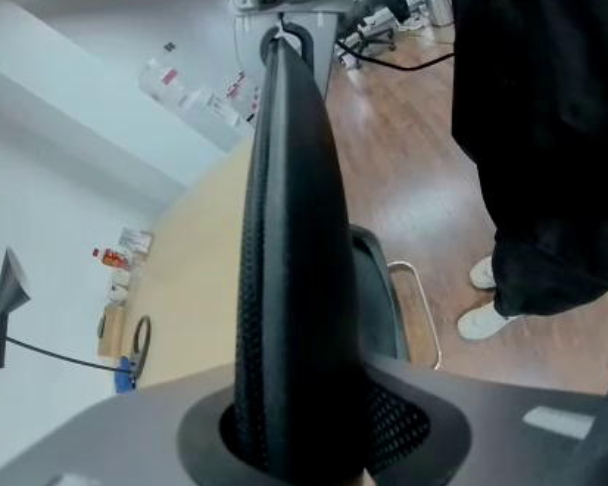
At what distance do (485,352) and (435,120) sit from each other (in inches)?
49.44

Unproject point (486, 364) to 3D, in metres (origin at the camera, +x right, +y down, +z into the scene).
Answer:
(0.682, 0.465, 0.625)

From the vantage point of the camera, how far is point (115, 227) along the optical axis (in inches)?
40.06

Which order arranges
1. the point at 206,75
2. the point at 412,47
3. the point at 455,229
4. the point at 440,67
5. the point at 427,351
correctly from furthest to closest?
the point at 206,75
the point at 412,47
the point at 440,67
the point at 455,229
the point at 427,351

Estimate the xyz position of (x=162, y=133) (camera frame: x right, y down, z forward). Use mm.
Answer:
(-897, -686, 1190)

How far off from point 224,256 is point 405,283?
81.1 centimetres

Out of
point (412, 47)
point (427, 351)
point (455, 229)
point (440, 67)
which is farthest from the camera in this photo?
point (412, 47)

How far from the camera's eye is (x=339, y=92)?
179.1 centimetres

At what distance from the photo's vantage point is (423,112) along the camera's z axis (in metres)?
1.169

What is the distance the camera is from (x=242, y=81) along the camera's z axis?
234.4 centimetres

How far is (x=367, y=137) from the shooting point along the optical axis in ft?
4.542

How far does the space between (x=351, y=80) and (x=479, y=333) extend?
7.135 feet

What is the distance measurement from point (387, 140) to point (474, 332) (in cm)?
116.3

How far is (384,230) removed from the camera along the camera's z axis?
1.088m

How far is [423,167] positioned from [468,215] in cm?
37.3

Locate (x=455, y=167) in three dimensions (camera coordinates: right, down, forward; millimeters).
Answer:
(762, -385, 946)

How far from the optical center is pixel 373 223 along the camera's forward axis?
114.4cm

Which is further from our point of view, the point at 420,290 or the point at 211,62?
the point at 211,62

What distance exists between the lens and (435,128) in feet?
3.550

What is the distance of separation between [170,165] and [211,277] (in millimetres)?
1056

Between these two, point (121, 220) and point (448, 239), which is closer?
point (448, 239)

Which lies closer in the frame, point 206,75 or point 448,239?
point 448,239

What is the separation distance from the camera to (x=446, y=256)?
2.836 ft
